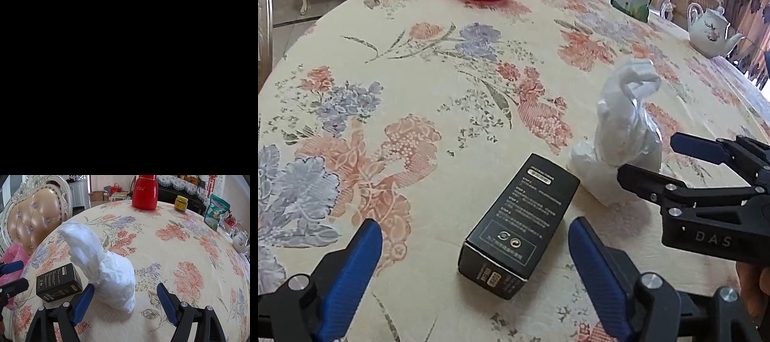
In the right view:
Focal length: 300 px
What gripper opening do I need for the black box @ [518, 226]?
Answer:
3.8 centimetres
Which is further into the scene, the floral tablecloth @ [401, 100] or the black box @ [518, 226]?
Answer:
the floral tablecloth
